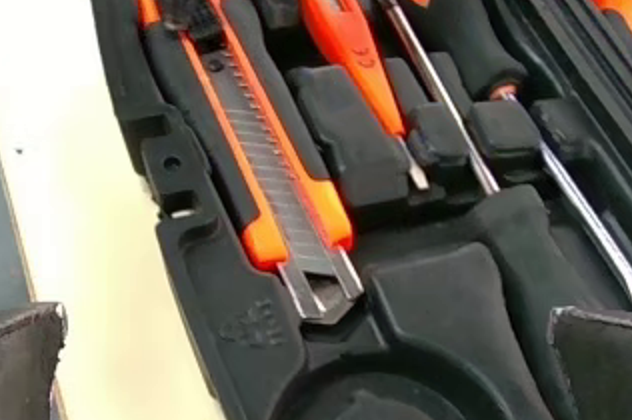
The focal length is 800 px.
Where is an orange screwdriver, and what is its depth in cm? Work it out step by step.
Location: (339, 29)
Edges: (328, 60), (373, 38)
Span in pixels = √((373 - 328)² + (60 - 38)²) = 50 px
True span ≈ 1.6 cm
Distance from the camera = focal length × true span / span in pixels = 800 × 1.6 / 50 = 25.6 cm
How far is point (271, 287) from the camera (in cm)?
20.0
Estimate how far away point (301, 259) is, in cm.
20.4
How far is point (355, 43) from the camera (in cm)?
24.8
